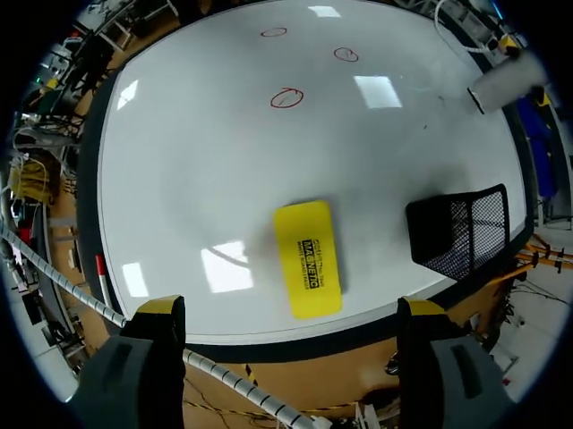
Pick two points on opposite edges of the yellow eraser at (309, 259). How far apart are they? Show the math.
Real size ≈ 4.9 cm
Edges: (281, 264), (335, 255)
Size in the image = √((335 − 281)² + (264 − 255)²) = 55 px
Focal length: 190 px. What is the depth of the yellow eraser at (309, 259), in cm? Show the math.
Distance = focal length × real size ÷ size in the image = 190 × 4.9 ÷ 55 = 16.9 cm
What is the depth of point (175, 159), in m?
0.191
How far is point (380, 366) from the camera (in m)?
0.980
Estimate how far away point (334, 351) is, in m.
0.196
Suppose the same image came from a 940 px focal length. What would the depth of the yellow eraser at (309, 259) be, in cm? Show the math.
Distance = focal length × real size ÷ size in the image = 940 × 4.9 ÷ 55 = 83.7 cm
